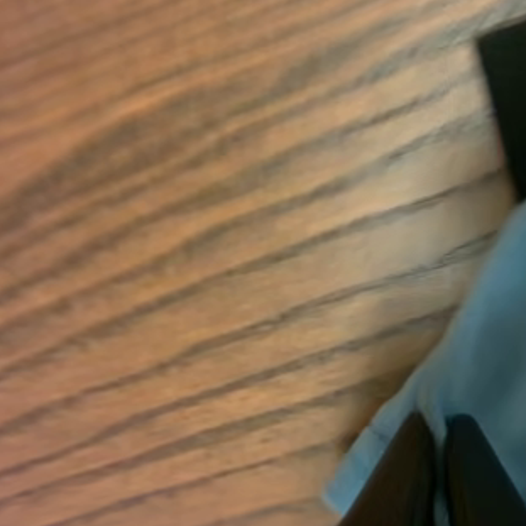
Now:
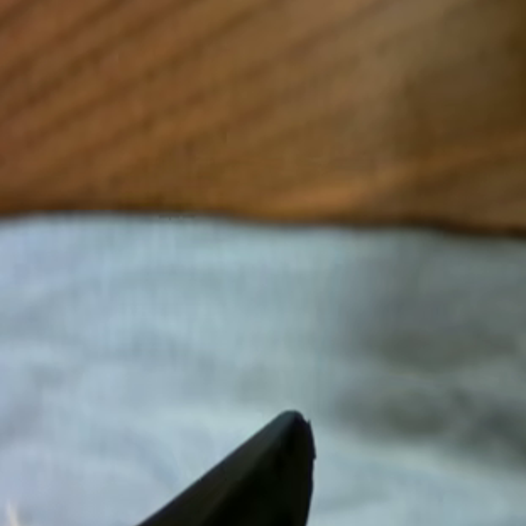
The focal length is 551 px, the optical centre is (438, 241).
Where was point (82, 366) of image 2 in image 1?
out of view
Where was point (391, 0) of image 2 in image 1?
[278, 508]
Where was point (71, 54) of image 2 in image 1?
out of view
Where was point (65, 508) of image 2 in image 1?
out of view
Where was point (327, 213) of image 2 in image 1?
out of view
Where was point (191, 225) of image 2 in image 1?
out of view
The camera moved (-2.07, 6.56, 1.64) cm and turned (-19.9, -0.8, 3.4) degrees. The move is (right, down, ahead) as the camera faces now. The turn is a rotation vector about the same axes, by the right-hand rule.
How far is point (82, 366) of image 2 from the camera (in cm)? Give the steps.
In image 1: out of view, so can't triangulate
Estimated depth ≈ 17.7 cm
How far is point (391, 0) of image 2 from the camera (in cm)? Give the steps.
In image 1: (278, 508)
Lens distortion: small
Corrected for the turn = (278, 508) rotated by (19.9, 0.8, -3.4) degrees = (311, 306)
Parallax in y = 306 - 0 = 306 px
Pixels from centre = 306 - 241 = 65 px
Depth = (focal length · move down - pixels from centre · move ahead) / parallax = (551 · 6.56 - 65 · 1.64) / 306 = (3614.56 - 106.6) / 306 = 3507.96 / 306 = 11.5 cm
